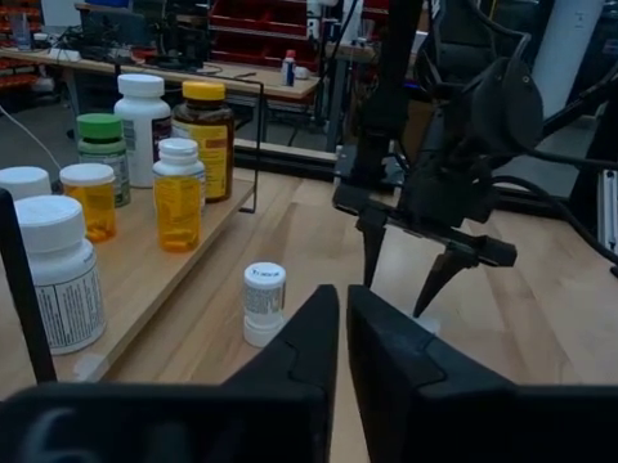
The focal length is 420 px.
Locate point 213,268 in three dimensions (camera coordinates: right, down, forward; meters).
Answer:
(-0.107, 0.041, 0.464)

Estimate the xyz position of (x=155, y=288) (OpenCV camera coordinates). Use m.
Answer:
(-0.129, 0.048, 0.347)

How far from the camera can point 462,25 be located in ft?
1.351

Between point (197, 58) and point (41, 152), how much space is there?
132.0 centimetres

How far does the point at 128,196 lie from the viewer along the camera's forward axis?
484mm

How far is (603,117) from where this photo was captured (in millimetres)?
641

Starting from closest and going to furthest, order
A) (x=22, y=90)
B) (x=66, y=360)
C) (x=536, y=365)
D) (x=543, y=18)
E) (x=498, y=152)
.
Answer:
1. (x=66, y=360)
2. (x=498, y=152)
3. (x=536, y=365)
4. (x=22, y=90)
5. (x=543, y=18)

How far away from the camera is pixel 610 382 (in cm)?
36.7

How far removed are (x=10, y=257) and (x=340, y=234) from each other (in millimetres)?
429

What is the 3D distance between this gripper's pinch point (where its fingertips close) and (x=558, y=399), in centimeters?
7.6

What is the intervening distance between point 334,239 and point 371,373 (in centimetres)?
47.8

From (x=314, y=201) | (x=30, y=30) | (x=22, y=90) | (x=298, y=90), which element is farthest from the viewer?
(x=22, y=90)

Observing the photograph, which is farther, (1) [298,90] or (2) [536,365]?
(1) [298,90]

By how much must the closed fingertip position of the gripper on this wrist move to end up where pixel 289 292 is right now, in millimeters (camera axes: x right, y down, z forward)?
(-31, 44, 328)

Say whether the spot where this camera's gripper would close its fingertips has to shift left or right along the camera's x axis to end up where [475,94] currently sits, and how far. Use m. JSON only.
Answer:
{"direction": "right", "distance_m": 0.121}

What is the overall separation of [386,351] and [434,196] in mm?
320

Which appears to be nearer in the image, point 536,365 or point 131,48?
point 536,365

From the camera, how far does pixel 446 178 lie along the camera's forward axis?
36.7 centimetres

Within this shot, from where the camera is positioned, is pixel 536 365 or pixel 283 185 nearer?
pixel 536 365

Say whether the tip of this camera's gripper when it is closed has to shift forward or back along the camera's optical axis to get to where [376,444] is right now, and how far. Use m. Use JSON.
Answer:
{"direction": "back", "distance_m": 0.029}

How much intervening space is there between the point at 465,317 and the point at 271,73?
7.709 feet

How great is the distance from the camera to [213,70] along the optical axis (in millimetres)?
2483

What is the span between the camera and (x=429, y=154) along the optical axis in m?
0.388

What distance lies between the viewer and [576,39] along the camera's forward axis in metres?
4.268

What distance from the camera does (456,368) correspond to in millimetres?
64

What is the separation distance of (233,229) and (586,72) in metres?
5.258

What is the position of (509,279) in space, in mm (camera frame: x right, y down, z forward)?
(248, 60, 513)
